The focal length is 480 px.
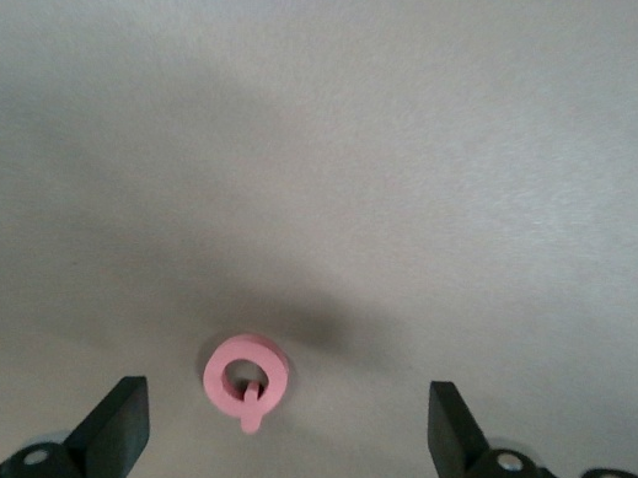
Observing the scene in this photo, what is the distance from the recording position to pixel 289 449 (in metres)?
0.198

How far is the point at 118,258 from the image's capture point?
0.598 feet

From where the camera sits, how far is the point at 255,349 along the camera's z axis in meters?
0.181

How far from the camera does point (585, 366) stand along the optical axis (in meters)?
0.191

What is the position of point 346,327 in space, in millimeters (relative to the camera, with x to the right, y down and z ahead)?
(11, 35, 188)

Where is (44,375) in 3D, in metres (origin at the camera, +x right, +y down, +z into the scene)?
(-0.110, 0.055, 0.191)

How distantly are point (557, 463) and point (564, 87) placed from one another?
0.151 meters

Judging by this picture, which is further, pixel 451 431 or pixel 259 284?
pixel 259 284

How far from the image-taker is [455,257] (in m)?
0.183

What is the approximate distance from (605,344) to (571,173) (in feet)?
0.230

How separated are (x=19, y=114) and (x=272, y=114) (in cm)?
9.3

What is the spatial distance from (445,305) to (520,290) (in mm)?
30

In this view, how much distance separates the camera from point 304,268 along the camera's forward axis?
18.3cm

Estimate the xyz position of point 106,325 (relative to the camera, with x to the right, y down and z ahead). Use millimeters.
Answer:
(-83, 34, 187)

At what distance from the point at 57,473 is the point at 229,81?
0.422ft

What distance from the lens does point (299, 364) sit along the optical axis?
0.191m

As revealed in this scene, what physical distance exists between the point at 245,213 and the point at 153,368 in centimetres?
7.3

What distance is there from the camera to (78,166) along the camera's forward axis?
17.5 centimetres

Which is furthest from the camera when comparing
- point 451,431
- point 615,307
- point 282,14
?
point 615,307

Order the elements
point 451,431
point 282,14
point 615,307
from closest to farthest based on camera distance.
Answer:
point 451,431 < point 282,14 < point 615,307

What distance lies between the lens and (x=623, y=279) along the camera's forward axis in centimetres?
18.4

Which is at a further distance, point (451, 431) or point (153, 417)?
point (153, 417)

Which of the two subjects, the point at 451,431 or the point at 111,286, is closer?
the point at 451,431
